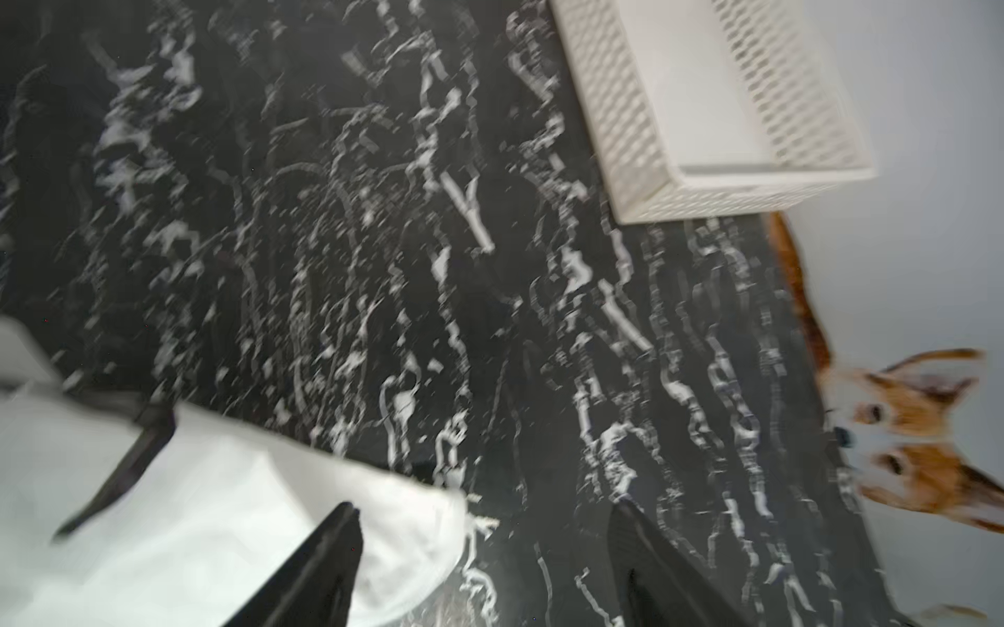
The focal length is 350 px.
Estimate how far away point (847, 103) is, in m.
0.366
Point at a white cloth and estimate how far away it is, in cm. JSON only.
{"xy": [169, 560], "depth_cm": 19.2}
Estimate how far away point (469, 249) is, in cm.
30.6
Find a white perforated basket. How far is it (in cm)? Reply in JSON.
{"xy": [723, 127], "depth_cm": 42.5}
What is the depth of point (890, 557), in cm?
36.0
